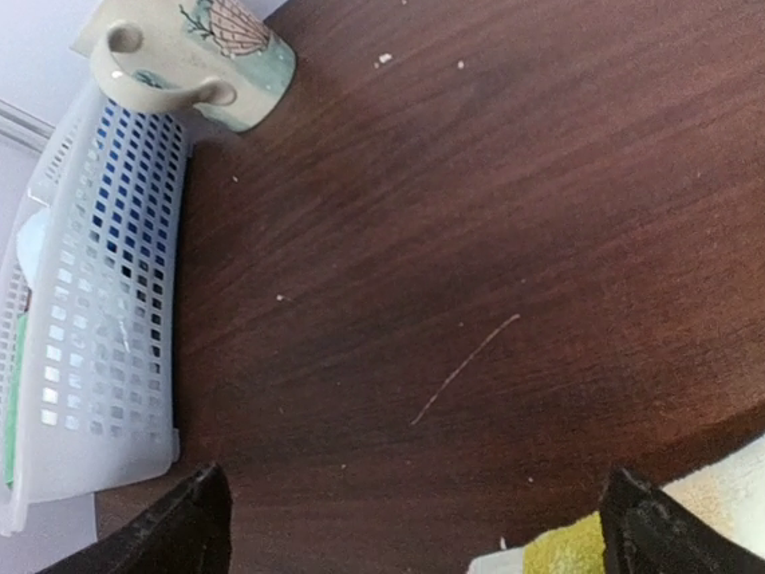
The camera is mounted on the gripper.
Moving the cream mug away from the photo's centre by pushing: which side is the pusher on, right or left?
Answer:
Right
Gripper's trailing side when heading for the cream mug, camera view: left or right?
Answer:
Right
